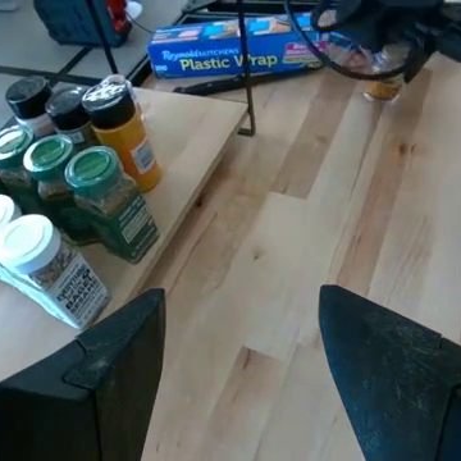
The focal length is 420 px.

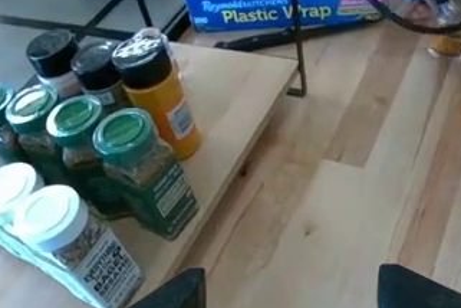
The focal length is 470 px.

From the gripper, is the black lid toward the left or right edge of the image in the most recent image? left
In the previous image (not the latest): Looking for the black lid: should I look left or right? left
